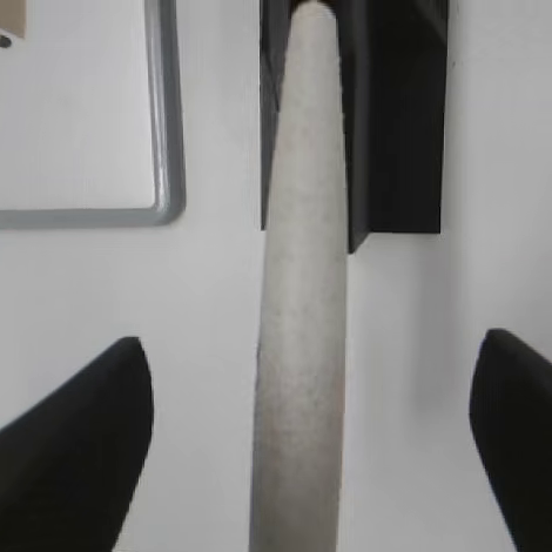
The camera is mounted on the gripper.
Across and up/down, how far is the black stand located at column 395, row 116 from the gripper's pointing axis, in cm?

Move 3.6 centimeters to the right and 2.9 centimeters up.

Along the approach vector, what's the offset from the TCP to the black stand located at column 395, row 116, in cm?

14.1 centimeters ahead.

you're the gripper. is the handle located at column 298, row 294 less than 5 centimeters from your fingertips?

yes

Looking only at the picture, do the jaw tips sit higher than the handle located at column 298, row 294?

No.

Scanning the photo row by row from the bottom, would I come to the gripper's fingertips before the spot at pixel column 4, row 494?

No.

